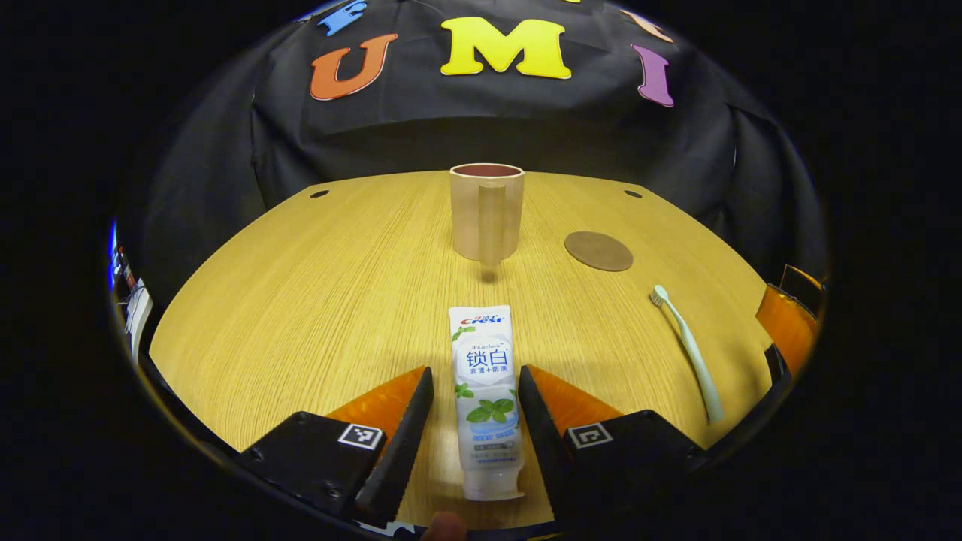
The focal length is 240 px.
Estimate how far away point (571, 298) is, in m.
0.198
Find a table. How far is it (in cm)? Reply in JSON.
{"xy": [316, 301], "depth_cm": 19.0}
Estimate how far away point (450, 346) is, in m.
0.162
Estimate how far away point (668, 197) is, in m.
0.529
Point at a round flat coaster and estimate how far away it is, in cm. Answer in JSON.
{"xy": [598, 251], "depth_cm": 25.0}
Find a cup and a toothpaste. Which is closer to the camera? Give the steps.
Cup: pixel (486, 210), depth: about 17.4 cm
Toothpaste: pixel (486, 397), depth: about 12.2 cm
Compare the depths: 12.2 < 17.4
Closer: toothpaste
